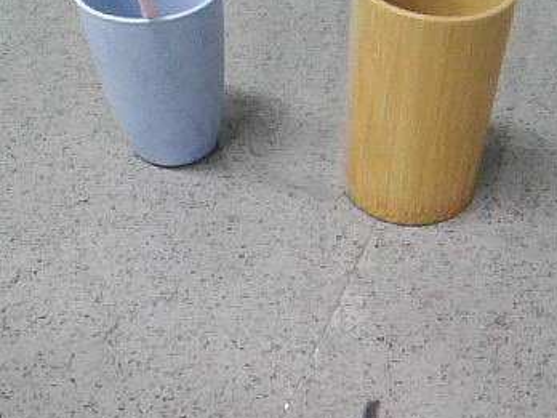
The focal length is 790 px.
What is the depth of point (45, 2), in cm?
61.7
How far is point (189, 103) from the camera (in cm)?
44.8
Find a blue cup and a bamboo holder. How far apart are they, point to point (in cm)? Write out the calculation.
Blue cup: at (162, 63), depth ≈ 41.9 cm
Bamboo holder: at (432, 2), depth ≈ 43.2 cm
Difference across the image ≈ 14.9 cm
Depth difference = 43.2 - 41.9 = 1.3 cm
Straight-line distance = √(difference across the image² + depth difference²) = √(14.9² + 1.3²) = 15.0 cm
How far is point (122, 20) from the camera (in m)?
0.40
